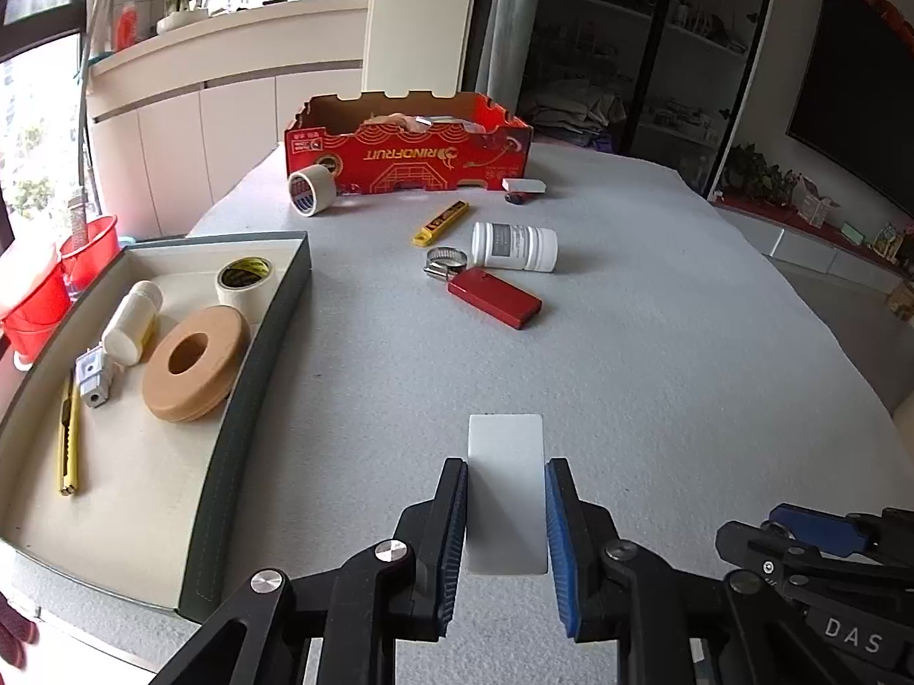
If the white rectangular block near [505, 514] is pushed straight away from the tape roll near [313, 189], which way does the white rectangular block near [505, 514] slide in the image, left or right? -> right
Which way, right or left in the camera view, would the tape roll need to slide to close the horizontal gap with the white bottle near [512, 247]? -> right
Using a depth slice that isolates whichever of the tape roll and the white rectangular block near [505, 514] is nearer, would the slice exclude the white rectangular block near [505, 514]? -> no
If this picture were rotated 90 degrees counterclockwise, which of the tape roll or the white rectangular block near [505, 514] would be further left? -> the tape roll
